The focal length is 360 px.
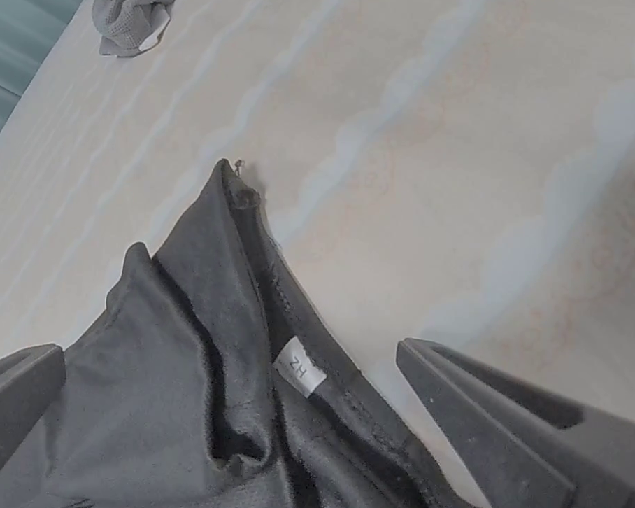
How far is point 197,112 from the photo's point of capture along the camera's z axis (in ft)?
0.71

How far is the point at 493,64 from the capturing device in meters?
0.12

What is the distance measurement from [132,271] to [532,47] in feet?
0.69

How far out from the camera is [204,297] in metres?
0.15

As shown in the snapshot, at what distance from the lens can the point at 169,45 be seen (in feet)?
0.90

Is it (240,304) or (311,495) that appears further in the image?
(240,304)

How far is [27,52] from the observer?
1026 mm

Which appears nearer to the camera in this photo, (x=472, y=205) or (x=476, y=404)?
(x=476, y=404)

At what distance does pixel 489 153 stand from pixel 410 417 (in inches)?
3.40

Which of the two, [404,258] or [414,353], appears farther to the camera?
[404,258]

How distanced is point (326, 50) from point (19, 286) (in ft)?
1.31

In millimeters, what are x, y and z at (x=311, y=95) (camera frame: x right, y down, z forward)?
(-1, -76, 168)

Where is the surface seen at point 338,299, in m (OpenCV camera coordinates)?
(0.008, 0.016, 0.136)

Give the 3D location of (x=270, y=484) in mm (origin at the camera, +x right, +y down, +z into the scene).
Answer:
(-12, 78, 116)

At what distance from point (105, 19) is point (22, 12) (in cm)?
131.6

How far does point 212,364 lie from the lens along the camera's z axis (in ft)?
0.47

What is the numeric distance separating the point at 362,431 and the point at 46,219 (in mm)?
385

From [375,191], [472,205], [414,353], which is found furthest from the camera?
[375,191]

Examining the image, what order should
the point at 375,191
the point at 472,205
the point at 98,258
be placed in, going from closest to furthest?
the point at 472,205 < the point at 375,191 < the point at 98,258

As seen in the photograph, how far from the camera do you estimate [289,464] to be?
117mm

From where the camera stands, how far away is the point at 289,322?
14.2cm

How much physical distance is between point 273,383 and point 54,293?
0.25 m

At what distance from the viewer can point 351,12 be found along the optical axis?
0.17 m
